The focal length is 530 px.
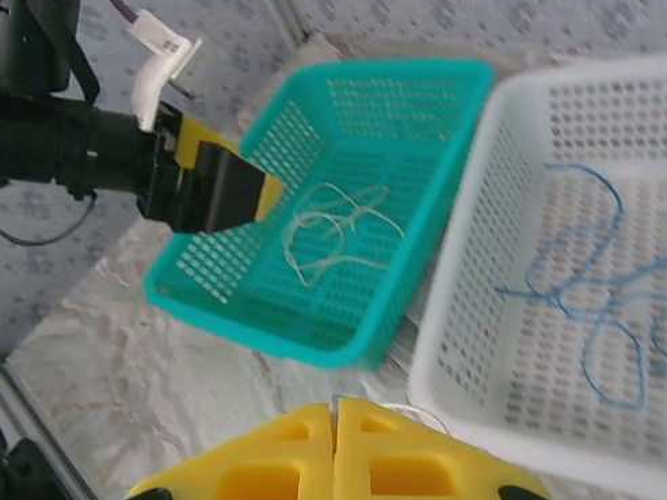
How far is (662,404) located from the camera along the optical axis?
15.10 inches

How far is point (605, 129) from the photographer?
0.490m

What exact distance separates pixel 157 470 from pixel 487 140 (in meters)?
0.441

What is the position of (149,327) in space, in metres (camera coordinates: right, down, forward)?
(-0.222, 0.093, 0.639)

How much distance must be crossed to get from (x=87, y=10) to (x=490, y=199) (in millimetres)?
598

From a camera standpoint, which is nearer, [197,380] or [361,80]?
[197,380]

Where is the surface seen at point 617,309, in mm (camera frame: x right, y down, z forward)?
(231, 48, 433)

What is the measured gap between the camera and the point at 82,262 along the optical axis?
0.812 m

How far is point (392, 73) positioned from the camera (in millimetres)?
585

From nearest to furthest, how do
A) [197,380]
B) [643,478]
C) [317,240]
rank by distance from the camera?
[643,478], [197,380], [317,240]

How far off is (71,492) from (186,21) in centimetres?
66.0

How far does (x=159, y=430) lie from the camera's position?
0.546m

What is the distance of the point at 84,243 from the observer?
2.636 feet

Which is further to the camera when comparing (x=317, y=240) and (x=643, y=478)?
(x=317, y=240)

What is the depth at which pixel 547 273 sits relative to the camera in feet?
1.563

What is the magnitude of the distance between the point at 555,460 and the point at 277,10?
84.7cm

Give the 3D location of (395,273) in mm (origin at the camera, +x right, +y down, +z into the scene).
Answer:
(48, 18, 416)

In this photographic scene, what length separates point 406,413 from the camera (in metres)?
0.458

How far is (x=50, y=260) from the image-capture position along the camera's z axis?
30.45 inches

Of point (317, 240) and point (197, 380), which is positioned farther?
point (317, 240)

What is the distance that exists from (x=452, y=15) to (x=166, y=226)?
500 mm

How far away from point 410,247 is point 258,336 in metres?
0.142

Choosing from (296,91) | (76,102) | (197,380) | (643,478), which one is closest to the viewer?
(643,478)
